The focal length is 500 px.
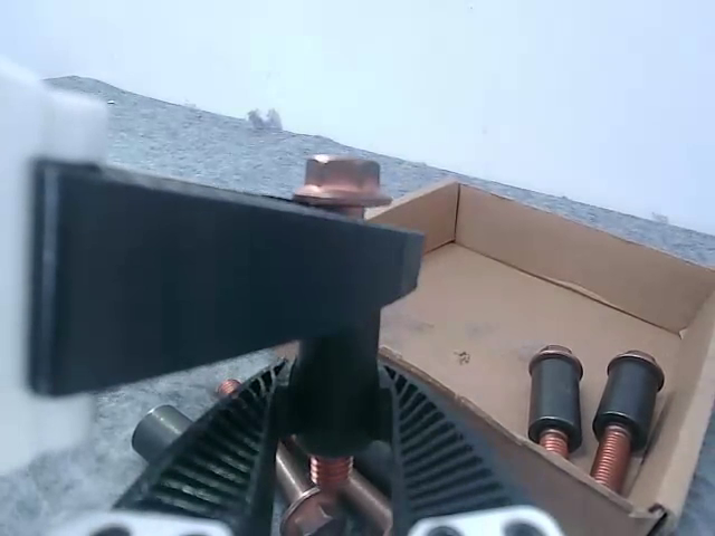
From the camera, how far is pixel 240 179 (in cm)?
38.8

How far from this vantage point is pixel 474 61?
0.40 meters

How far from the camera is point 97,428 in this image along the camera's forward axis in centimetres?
18.1

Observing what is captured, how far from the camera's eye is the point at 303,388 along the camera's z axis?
113 millimetres

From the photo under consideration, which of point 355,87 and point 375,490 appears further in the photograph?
point 355,87

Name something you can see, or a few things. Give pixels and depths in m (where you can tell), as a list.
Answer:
- grey sleeve (158, 430): 0.167 m
- copper bolt (229, 388)

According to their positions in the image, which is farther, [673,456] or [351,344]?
[673,456]

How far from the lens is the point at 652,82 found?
345mm

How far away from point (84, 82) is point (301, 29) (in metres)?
0.32

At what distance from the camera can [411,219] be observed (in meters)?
0.28

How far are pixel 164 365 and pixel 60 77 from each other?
0.72 meters

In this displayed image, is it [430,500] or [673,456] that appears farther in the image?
[673,456]

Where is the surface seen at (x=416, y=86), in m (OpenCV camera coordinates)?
(0.040, -0.154, 0.425)

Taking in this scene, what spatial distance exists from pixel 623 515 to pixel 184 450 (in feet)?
0.37

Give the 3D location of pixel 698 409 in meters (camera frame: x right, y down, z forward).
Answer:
(0.104, 0.044, 0.158)

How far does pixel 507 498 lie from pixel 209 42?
0.53 meters

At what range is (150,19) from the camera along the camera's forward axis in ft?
1.74

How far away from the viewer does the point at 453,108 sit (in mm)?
419
